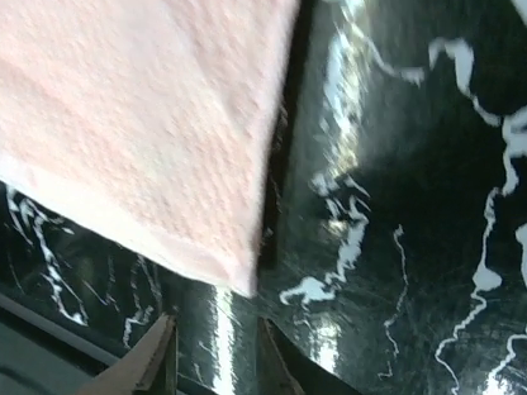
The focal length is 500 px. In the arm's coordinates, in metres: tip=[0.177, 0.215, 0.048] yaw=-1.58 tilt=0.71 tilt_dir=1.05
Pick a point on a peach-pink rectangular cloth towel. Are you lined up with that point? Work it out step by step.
Peach-pink rectangular cloth towel: at (108, 82)
Where the gripper would land if it went straight down: (288, 268)
Gap right in the image: about -0.076 m
Gap up in the image: about 0.056 m
Image right, in the arm's axes = (cos(yaw), sin(yaw)) = (cos(-1.58), sin(-1.58)) = (-0.009, -1.000)
Image up, in the arm's axes = (-sin(yaw), cos(yaw)) = (1.000, -0.009)
Move = gap right * image right + gap up * image up = -0.076 * (-0.009, -1.000) + 0.056 * (1.000, -0.009) = (0.057, 0.075) m
Target = tip + move = (0.177, 0.215) + (0.057, 0.075) = (0.234, 0.290) m
Length of the move = sqrt(0.057^2 + 0.075^2) = 0.094 m
Lined up (within 0.02 m)? 0.094 >= 0.02, so no
